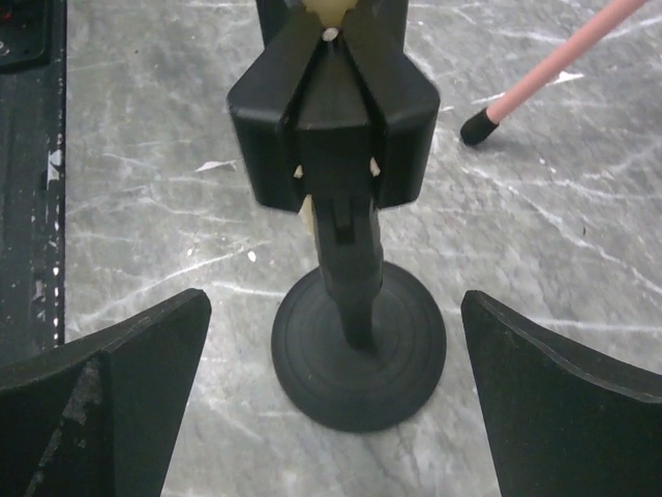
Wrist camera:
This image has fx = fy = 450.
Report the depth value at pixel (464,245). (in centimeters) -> 30.9
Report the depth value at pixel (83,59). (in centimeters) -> 41.8
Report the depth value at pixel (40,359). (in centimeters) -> 9.1
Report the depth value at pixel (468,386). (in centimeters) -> 27.1
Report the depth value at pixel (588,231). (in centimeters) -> 30.6
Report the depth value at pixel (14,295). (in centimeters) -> 32.1
